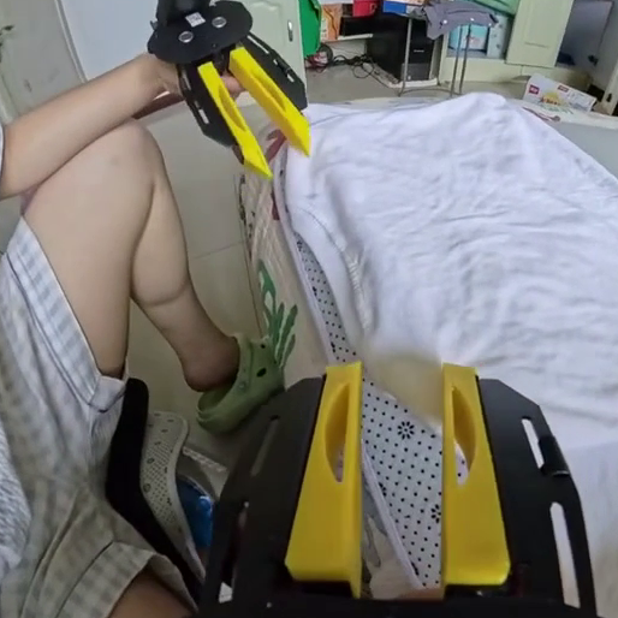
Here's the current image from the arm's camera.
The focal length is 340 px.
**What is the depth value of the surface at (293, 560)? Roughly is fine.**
Maybe 55 mm.

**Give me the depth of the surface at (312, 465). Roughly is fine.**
77 mm or so.

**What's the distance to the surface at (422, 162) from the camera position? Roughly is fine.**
Maybe 410 mm.

